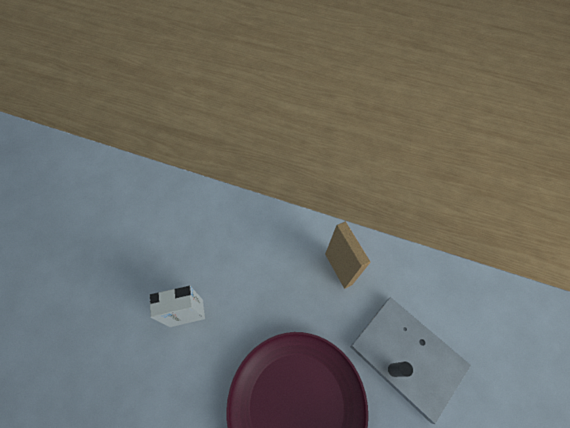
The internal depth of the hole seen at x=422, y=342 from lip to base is 7 millimeters.
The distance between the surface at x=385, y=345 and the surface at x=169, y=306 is 256 millimeters.
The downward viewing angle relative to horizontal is 63°.
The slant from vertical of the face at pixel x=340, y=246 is 0°.
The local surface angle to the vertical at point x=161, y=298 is 90°.
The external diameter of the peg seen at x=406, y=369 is 15 millimeters.
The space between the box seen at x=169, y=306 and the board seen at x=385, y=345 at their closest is 185 millimeters.
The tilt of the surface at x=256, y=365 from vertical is 64°.
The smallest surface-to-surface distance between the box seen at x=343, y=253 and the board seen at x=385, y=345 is 46 millimeters.
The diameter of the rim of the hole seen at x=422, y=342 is 8 millimeters.
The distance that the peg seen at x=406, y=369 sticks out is 41 millimeters.
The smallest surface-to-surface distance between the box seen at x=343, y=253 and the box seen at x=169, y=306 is 175 millimeters.
